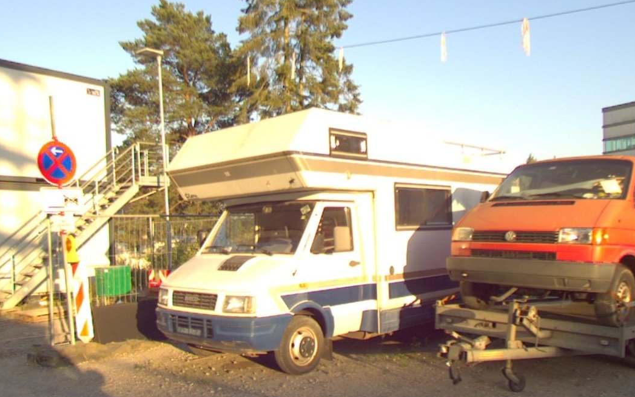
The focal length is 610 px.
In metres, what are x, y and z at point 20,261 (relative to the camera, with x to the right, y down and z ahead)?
(-7.07, 1.45, 13.96)

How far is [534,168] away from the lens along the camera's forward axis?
785 centimetres

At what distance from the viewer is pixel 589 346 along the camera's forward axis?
19.9 feet

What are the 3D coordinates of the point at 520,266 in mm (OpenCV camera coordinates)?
(2095, 690, 6368)

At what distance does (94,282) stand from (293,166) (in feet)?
35.4

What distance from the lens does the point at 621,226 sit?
6101 mm

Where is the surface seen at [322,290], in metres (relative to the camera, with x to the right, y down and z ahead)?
(0.05, 1.05, 7.03)

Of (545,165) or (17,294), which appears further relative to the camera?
(17,294)

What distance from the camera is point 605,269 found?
5.92 metres

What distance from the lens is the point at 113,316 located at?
8.58 metres

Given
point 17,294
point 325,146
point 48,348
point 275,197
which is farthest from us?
point 17,294

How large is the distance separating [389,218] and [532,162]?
1.89 metres

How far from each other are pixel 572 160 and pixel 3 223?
12182mm

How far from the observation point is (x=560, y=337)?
20.7 ft

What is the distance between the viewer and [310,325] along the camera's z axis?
267 inches

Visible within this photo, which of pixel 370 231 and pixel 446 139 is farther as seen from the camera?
pixel 446 139

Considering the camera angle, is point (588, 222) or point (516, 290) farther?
point (516, 290)

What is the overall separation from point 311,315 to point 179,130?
1241 inches

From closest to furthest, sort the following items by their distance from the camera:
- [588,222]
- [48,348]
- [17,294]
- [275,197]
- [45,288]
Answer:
[588,222] → [275,197] → [48,348] → [17,294] → [45,288]

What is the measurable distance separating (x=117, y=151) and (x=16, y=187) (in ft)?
9.75

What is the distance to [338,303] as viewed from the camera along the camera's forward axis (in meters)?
7.17

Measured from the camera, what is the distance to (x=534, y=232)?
6.35 metres

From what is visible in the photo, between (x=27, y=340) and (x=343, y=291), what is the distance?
5936mm
